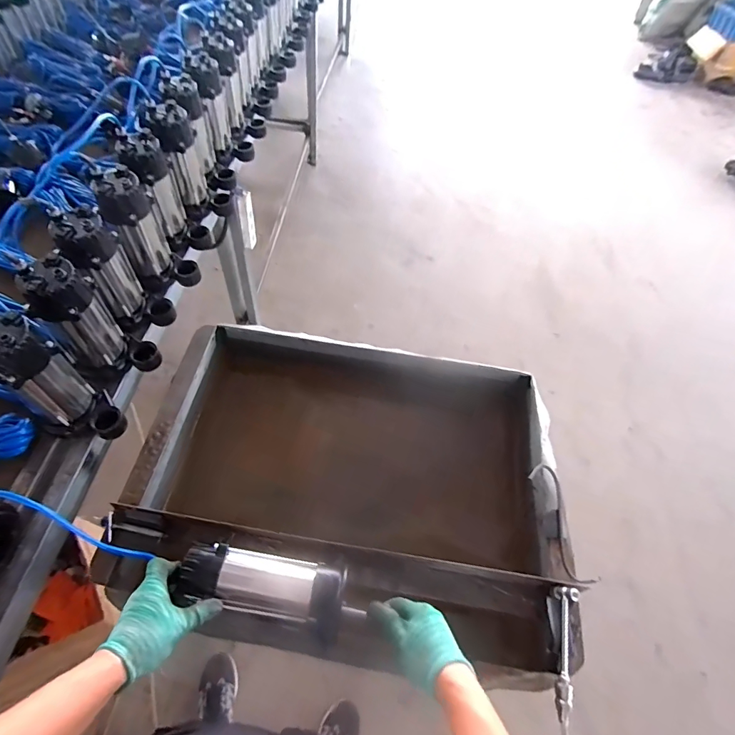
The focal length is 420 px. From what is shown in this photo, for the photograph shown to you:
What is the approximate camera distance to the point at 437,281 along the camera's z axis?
7.521 ft

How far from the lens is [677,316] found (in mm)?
2278

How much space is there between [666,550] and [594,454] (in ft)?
1.44

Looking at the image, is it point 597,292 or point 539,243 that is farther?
point 539,243

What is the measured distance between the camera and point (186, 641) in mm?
1209

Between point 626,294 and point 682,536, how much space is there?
1226 millimetres

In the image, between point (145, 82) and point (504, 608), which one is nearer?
point (504, 608)

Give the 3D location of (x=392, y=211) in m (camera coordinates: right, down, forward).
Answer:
(0.134, -0.921, 2.627)

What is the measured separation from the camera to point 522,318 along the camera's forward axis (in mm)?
2211

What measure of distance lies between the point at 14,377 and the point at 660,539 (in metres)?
1.89

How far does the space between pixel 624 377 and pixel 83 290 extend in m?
2.08

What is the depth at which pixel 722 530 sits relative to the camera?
163.8 centimetres

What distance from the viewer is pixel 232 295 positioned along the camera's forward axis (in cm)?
166.8

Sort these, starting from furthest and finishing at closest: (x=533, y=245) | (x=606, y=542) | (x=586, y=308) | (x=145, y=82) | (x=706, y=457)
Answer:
(x=533, y=245) > (x=586, y=308) > (x=706, y=457) > (x=606, y=542) > (x=145, y=82)

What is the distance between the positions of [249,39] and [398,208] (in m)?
1.42

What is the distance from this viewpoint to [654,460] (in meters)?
1.79

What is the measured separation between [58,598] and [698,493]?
2.34m

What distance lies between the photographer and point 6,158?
107.9cm

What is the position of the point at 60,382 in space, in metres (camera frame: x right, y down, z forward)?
(-0.539, 0.027, 0.683)

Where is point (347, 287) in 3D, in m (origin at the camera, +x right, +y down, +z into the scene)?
(-0.112, -0.391, 2.136)

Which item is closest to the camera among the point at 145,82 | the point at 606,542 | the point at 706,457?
the point at 145,82

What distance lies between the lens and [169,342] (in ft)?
5.82

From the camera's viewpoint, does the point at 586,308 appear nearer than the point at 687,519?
No
